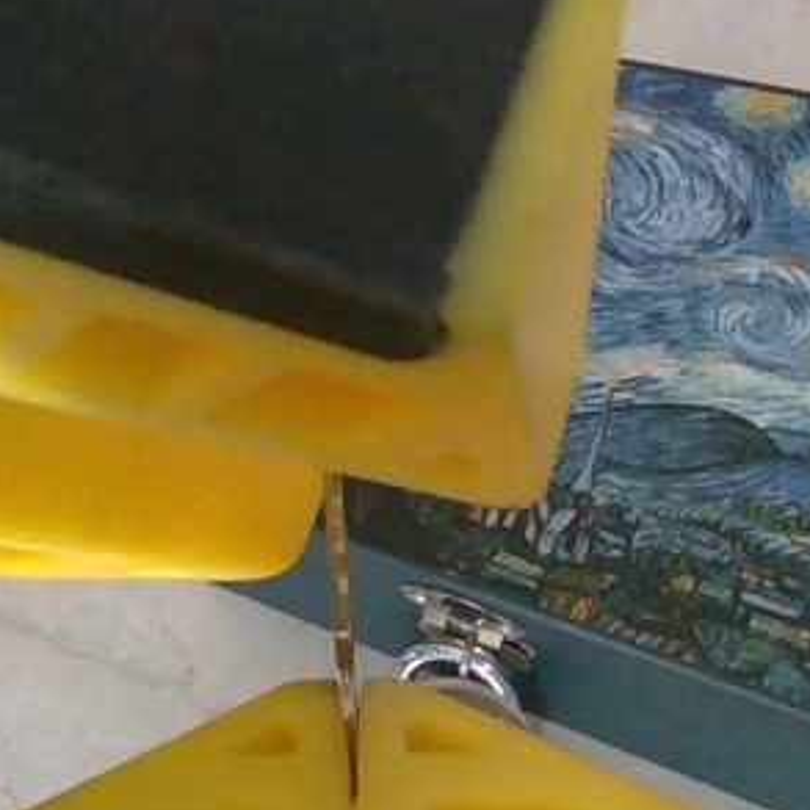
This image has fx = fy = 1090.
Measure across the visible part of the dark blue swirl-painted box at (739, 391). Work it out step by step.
Physical size ≈ 14.0 cm
Edges: (667, 763), (798, 96)
Size in pixels = √((798 - 667)² + (763 - 96)²) = 680 px
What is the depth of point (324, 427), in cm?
6.0
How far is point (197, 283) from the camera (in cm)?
4.3
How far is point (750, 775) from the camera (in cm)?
20.6
